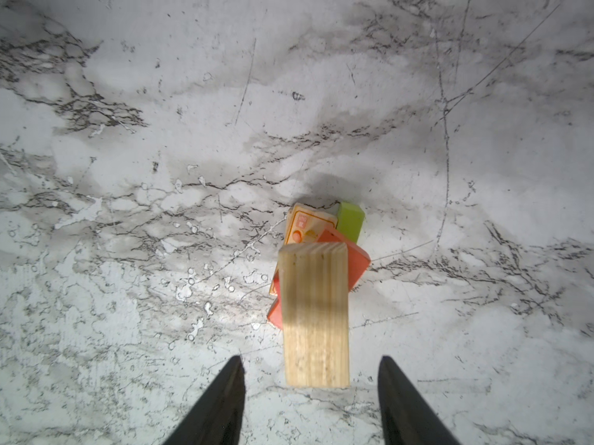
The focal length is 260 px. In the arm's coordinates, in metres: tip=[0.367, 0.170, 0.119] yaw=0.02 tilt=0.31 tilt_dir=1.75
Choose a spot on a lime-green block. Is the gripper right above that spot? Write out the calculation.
Lime-green block: pixel (350, 222)
Spot straight below the gripper: (312, 339)
Gap right in the image ≈ 0.021 m
Gap up in the image ≈ 0.040 m
Image right, in the arm's axes = (cos(yaw), sin(yaw)) = (cos(0.02), sin(0.02)) = (1.000, 0.020)
Image up, in the arm's axes = (-sin(yaw), cos(yaw)) = (-0.020, 1.000)
Move = gap right × image right + gap up × image up = 0.021 × (1.000, 0.020) + 0.040 × (-0.020, 1.000) = (0.020, 0.040) m
New position = tip + move = (0.367, 0.170) + (0.020, 0.040) = (0.387, 0.210) m
Distance to move = √(0.020² + 0.040²) = 0.045 m
Lined up (within 0.02 m)? 0.045 ≥ 0.02, so no
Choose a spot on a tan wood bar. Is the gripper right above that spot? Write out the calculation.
Tan wood bar: pixel (315, 315)
Spot straight below the gripper: (312, 339)
Gap right in the image ≈ 0.001 m
Gap up in the image ≈ 0.011 m
Image right, in the arm's axes = (cos(yaw), sin(yaw)) = (cos(0.02), sin(0.02)) = (1.000, 0.020)
Image up, in the arm's axes = (-sin(yaw), cos(yaw)) = (-0.020, 1.000)
Move = gap right × image right + gap up × image up = 0.001 × (1.000, 0.020) + 0.011 × (-0.020, 1.000) = (0.001, 0.011) m
New position = tip + move = (0.367, 0.170) + (0.001, 0.011) = (0.368, 0.181) m
Distance to move = √(0.001² + 0.011²) = 0.011 m
Lined up (within 0.02 m)? 0.011 < 0.02, so yes
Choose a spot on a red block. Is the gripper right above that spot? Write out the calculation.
Red block: pixel (356, 262)
Spot straight below the gripper: (312, 339)
Gap right in the image ≈ 0.021 m
Gap up in the image ≈ 0.024 m
Image right, in the arm's axes = (cos(yaw), sin(yaw)) = (cos(0.02), sin(0.02)) = (1.000, 0.020)
Image up, in the arm's axes = (-sin(yaw), cos(yaw)) = (-0.020, 1.000)
Move = gap right × image right + gap up × image up = 0.021 × (1.000, 0.020) + 0.024 × (-0.020, 1.000) = (0.021, 0.024) m
New position = tip + move = (0.367, 0.170) + (0.021, 0.024) = (0.388, 0.194) m
Distance to move = √(0.021² + 0.024²) = 0.032 m
Lined up (within 0.02 m)? 0.032 ≥ 0.02, so no
